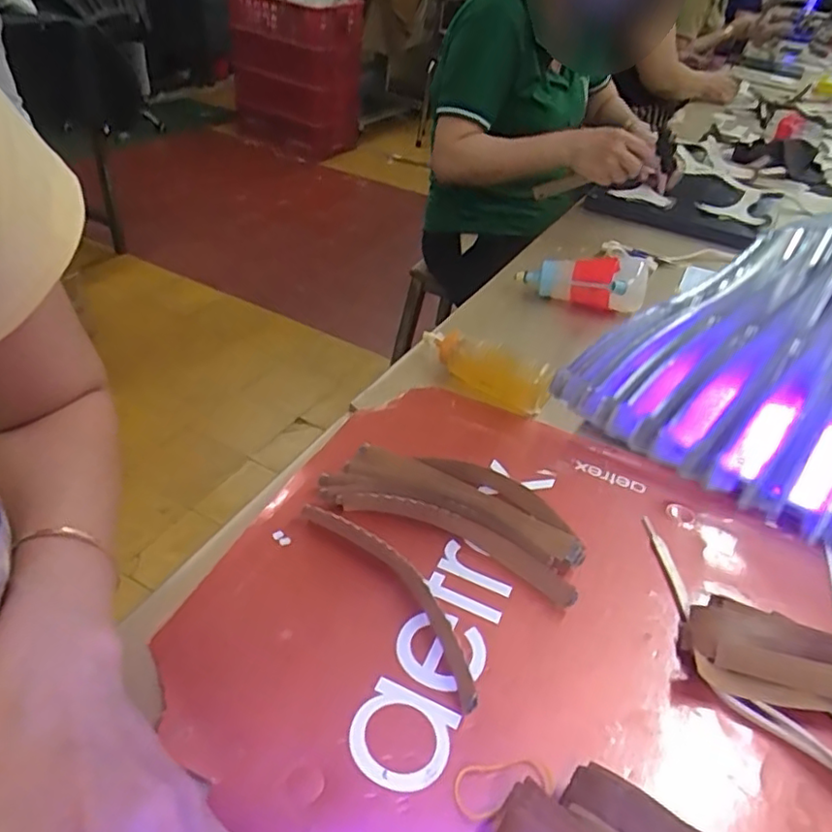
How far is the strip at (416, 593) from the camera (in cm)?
40.6
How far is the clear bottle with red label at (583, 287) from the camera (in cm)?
78.8
